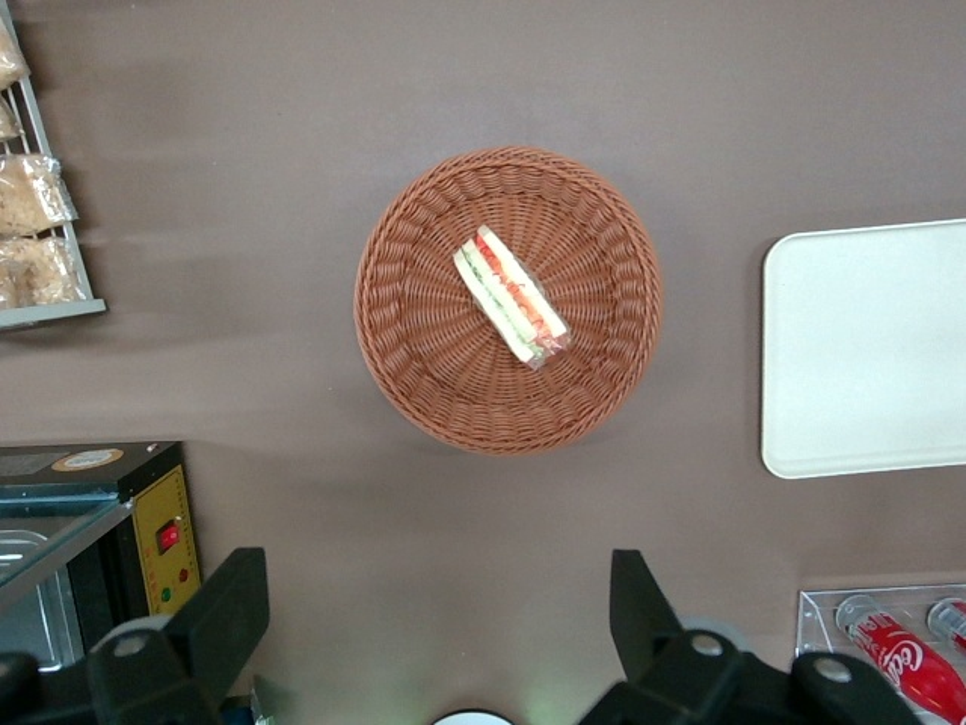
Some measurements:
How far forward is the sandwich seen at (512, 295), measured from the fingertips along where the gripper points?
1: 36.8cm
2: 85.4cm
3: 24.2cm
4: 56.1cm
1
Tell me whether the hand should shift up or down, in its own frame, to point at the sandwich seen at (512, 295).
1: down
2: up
2
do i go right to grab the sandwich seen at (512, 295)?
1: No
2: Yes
2
